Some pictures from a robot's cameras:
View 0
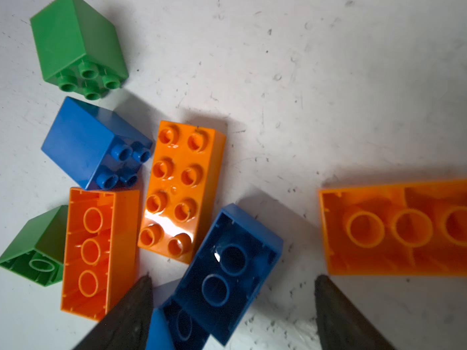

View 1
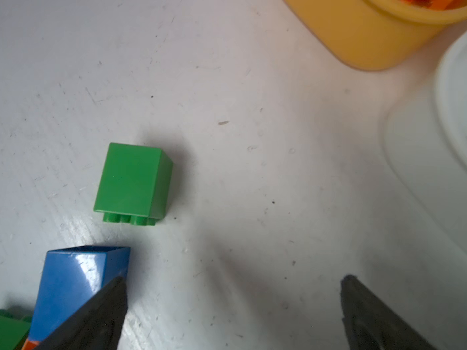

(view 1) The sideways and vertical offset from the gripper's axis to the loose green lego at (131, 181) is 5.8 cm left and 1.9 cm up.
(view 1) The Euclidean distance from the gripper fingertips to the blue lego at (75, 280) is 8.4 cm.
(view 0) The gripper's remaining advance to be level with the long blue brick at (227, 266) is 0.9 cm.
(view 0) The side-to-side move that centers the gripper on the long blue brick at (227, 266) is 0.2 cm left.
